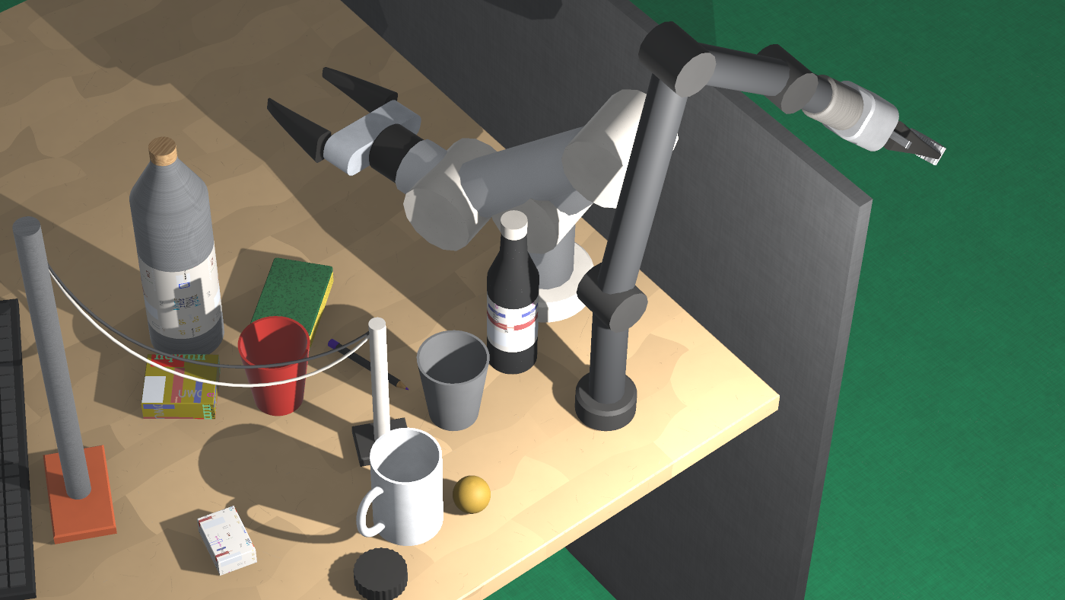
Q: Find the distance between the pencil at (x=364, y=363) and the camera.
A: Estimated at 287 centimeters.
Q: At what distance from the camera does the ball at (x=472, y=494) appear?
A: Roughly 271 centimeters.
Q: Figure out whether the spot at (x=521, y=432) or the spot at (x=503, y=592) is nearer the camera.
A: Closer: the spot at (x=521, y=432)
